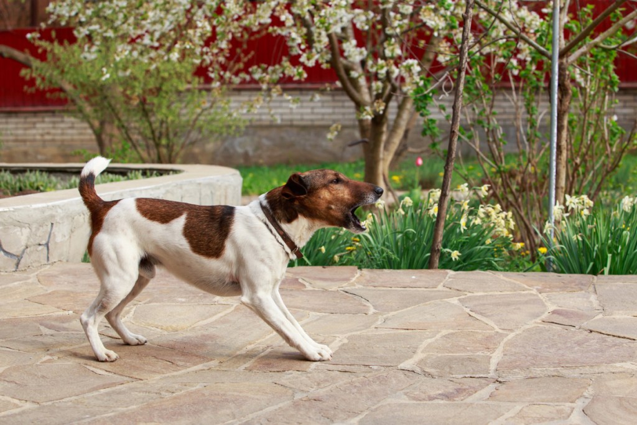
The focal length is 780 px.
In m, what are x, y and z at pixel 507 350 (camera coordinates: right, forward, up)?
(1.05, 4.32, -0.77)

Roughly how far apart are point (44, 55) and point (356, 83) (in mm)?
11605

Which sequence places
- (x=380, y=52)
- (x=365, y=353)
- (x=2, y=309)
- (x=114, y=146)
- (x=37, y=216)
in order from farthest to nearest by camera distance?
1. (x=114, y=146)
2. (x=380, y=52)
3. (x=37, y=216)
4. (x=2, y=309)
5. (x=365, y=353)

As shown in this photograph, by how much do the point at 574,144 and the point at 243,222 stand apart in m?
6.56

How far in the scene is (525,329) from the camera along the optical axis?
4.71 metres

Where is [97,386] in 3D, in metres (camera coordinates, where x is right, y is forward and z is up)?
(-1.09, 3.83, -0.86)

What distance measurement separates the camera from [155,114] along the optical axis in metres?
14.0

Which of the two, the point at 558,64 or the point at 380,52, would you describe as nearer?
the point at 558,64

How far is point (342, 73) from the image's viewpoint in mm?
10391

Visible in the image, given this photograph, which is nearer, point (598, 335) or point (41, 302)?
point (598, 335)

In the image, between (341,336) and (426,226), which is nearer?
(341,336)

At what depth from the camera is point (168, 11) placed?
33.6ft

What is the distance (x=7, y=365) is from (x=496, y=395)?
252 cm

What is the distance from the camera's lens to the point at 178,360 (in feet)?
14.0

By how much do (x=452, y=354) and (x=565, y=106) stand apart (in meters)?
3.76

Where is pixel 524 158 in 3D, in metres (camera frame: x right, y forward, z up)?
(2.64, 9.96, 0.69)

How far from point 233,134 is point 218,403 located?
588 inches

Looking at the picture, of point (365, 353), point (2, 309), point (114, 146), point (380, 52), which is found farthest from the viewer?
point (114, 146)

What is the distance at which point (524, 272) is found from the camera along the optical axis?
650cm

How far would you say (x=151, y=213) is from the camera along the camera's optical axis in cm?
425

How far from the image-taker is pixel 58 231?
6656 mm

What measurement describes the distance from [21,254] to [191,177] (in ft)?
9.60

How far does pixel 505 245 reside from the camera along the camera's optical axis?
7289 millimetres
